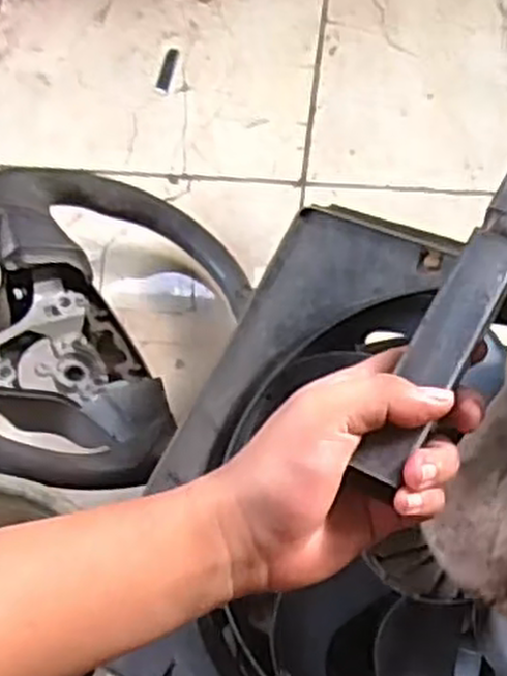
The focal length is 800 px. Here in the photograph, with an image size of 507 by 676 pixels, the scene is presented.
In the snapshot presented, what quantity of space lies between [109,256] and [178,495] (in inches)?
24.17

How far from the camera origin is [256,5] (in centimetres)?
105.2

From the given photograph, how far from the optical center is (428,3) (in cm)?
102.8

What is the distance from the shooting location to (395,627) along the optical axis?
553mm

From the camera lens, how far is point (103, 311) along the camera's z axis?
0.894m

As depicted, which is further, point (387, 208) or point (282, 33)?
point (282, 33)

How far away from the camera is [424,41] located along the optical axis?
1.009 meters

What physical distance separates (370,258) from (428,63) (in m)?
0.399

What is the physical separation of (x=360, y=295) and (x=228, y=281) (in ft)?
0.762

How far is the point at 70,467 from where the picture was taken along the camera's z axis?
2.253ft

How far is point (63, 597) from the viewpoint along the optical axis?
0.333 meters

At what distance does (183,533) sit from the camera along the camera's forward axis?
0.349 metres

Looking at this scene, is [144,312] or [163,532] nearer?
[163,532]

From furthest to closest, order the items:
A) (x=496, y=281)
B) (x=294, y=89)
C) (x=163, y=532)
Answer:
(x=294, y=89)
(x=496, y=281)
(x=163, y=532)

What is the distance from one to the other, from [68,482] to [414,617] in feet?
1.018

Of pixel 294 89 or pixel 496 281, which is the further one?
pixel 294 89

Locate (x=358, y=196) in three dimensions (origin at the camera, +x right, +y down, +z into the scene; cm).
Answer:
(12.0, -15.0, 94.7)

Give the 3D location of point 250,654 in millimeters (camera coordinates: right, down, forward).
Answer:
(-4, 239, 578)

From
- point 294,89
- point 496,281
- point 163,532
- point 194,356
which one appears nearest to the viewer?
point 163,532

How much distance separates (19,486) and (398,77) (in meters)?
0.637

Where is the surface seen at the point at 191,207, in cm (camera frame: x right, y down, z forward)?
(-6.4, -13.5, 96.3)

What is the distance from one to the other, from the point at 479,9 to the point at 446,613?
74.3 cm

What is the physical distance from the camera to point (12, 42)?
107.5cm
